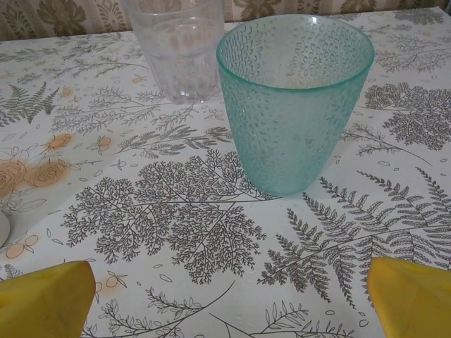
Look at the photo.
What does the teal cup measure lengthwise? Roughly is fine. Roughly 10 centimetres
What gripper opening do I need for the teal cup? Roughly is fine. Roughly 7 centimetres
